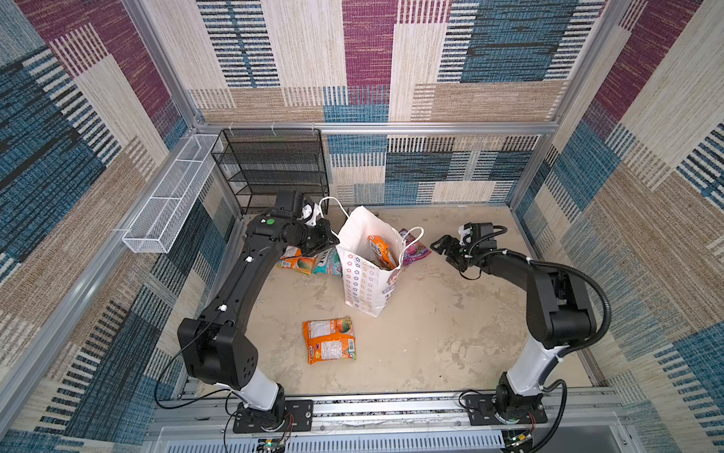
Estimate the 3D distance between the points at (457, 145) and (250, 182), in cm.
82.1
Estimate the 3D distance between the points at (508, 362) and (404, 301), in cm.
34.8
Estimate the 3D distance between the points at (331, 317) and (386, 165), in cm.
61.0
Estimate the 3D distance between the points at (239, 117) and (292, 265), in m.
0.529
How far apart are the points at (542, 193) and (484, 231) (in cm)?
47.2
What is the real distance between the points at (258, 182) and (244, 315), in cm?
81.6
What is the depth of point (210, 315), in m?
0.443
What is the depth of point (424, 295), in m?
0.982
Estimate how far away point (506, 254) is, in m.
0.698
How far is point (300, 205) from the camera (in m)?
0.662
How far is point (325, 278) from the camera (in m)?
1.015
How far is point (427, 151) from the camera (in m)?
1.092
